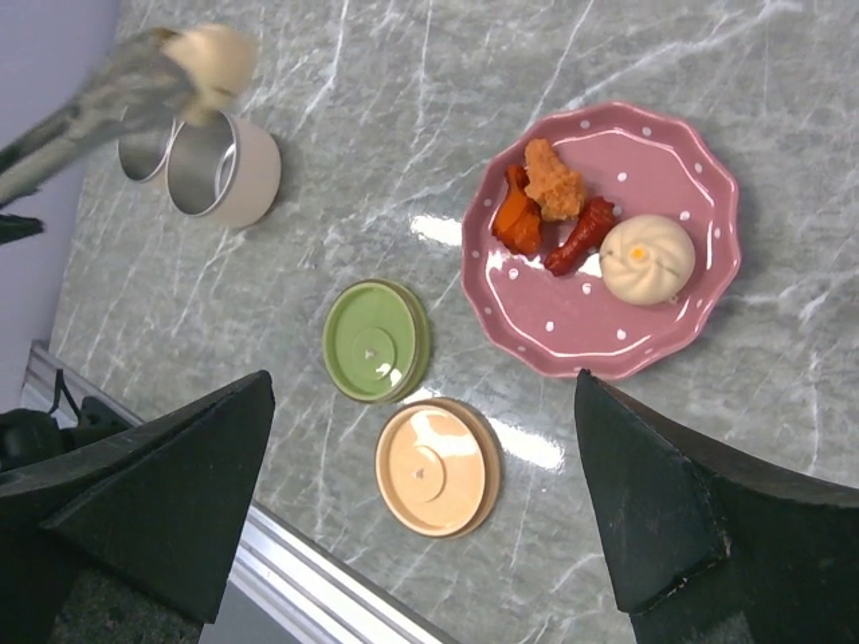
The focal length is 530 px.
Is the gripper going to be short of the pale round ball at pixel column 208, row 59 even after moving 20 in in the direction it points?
no
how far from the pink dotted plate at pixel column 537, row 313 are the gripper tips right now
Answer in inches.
about 10.3 in
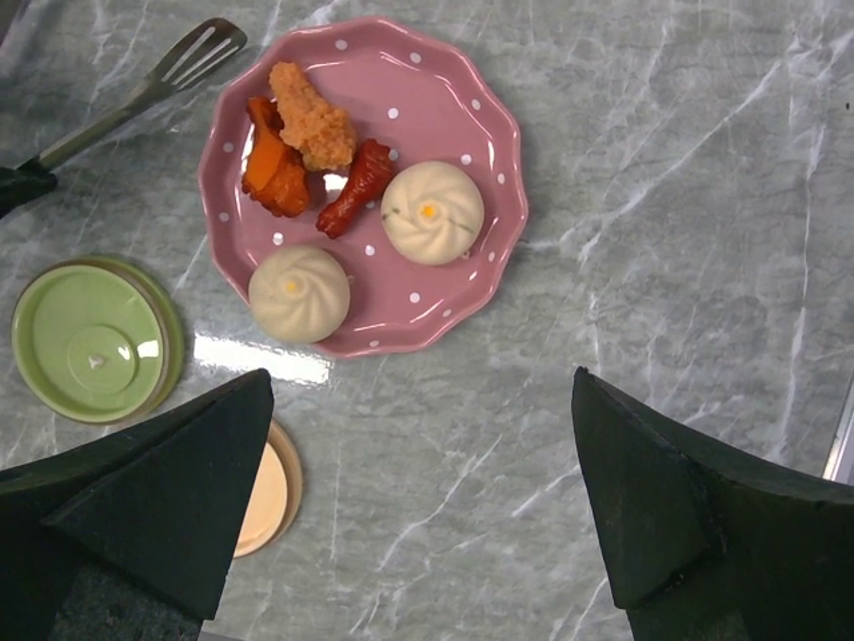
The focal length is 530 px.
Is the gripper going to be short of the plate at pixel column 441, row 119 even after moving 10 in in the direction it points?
no
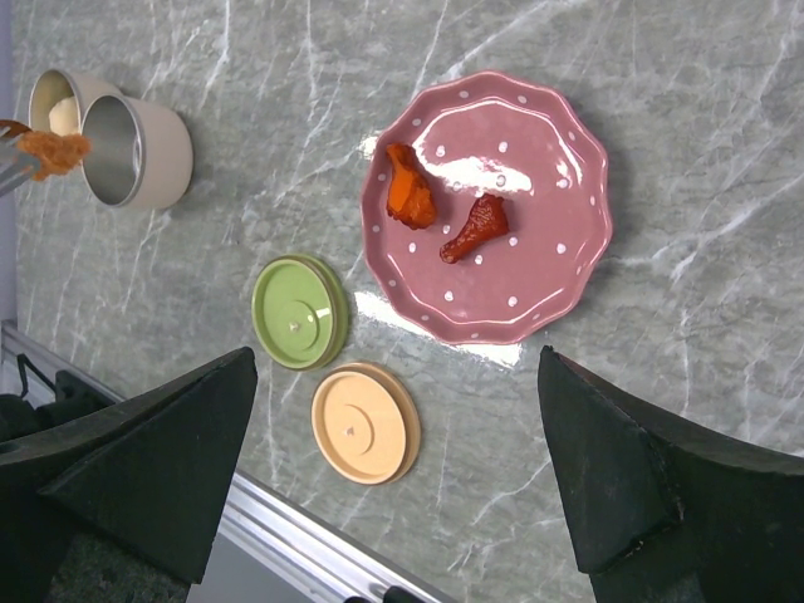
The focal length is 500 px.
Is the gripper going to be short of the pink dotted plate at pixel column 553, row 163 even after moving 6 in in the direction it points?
yes
